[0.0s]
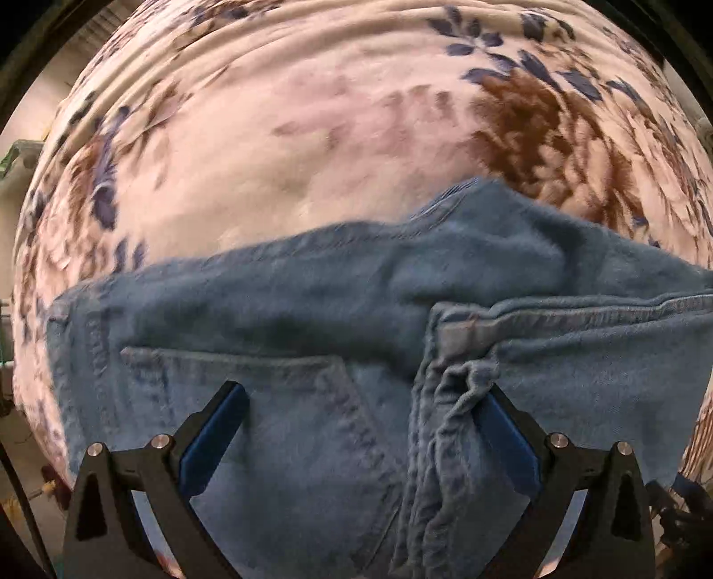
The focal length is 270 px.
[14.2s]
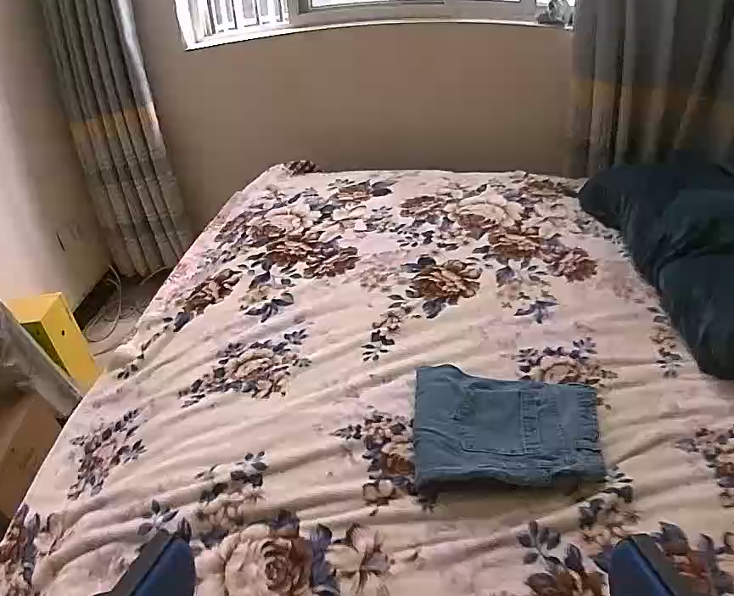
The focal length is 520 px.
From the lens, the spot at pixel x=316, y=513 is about 700mm away.
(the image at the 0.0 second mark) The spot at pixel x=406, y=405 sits 97mm from the camera.
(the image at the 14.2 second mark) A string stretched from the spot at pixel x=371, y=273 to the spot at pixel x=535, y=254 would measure 396mm.
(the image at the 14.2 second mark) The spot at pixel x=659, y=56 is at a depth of 1356mm.
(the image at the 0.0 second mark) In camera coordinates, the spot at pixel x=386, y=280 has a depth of 98mm.
